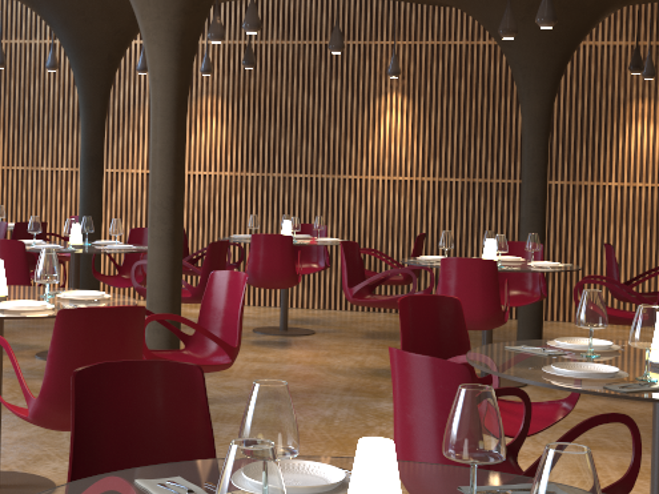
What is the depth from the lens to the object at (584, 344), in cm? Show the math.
Edges: (548, 343), (614, 343)
True size parallel to the image plane ≈ 30.9 cm
Size in pixels = 614 - 548 = 66 px
Focal length ≈ 1180 px
Depth = focal length · true size / size in pixels = 1180 · 30.9 / 66 = 552.5 cm
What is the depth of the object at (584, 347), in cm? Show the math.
Edges: (547, 343), (622, 347)
True size parallel to the image plane ≈ 35.2 cm
Size in pixels = √((622 - 547)² + (347 - 343)²) = 75 px
Depth = focal length · true size / size in pixels = 1180 · 35.2 / 75 = 553.8 cm
